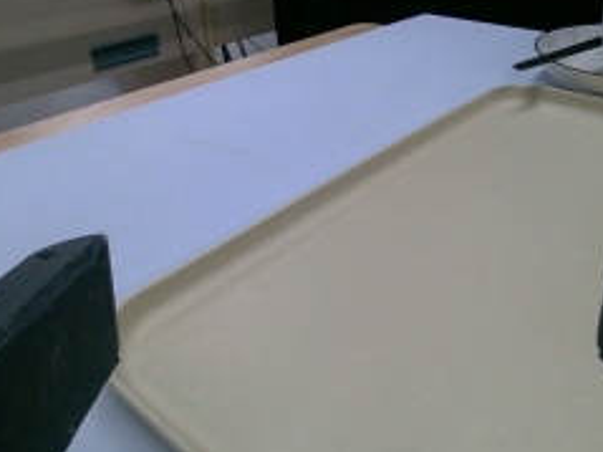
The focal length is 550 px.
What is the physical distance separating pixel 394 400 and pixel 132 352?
102 mm

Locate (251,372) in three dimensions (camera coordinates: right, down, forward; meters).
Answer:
(-0.019, 0.054, 0.204)

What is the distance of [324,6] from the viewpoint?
1317 mm

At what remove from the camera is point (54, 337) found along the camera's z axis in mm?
74

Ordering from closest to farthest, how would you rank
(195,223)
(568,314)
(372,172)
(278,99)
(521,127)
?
(568,314), (195,223), (372,172), (521,127), (278,99)

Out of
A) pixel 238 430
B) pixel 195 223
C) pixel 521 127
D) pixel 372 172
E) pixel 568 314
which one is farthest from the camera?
pixel 521 127

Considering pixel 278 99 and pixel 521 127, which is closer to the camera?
pixel 521 127

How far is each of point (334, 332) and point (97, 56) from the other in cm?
138.9

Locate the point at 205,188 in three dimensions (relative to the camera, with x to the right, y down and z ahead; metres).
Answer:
(-0.058, -0.023, 0.330)

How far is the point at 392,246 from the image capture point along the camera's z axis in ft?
0.882

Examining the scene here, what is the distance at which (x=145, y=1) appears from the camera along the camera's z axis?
1423mm

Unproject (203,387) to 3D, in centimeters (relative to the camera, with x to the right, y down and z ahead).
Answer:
(-3.6, 5.9, 19.9)

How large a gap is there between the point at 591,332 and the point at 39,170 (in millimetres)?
330

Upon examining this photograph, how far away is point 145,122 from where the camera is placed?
1.386 ft

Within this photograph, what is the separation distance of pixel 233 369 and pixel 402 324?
7.0 centimetres

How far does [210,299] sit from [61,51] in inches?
51.97

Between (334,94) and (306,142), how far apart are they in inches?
3.86

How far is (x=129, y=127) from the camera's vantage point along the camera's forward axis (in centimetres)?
41.4

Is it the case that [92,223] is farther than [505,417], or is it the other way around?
[92,223]

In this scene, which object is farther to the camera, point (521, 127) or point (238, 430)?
point (521, 127)

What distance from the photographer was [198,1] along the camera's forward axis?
1522mm

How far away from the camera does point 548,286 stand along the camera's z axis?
0.780 ft

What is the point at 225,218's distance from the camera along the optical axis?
299 millimetres
